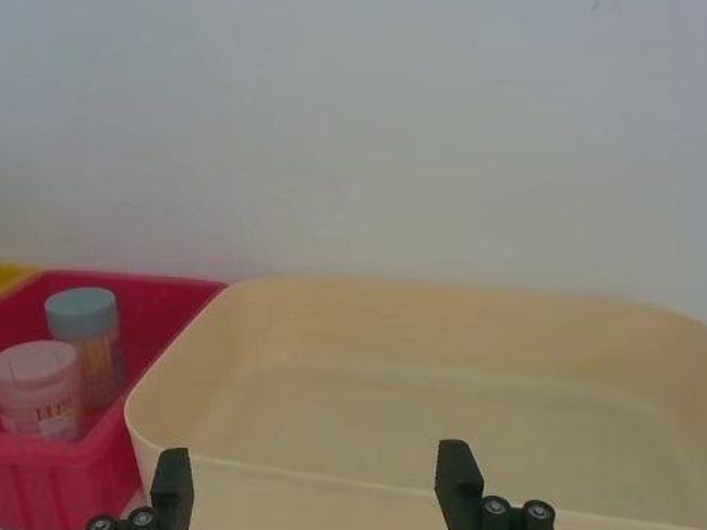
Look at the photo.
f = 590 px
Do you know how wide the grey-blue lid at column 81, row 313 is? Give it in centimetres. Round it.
5 centimetres
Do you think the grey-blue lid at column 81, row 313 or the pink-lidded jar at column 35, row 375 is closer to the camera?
the pink-lidded jar
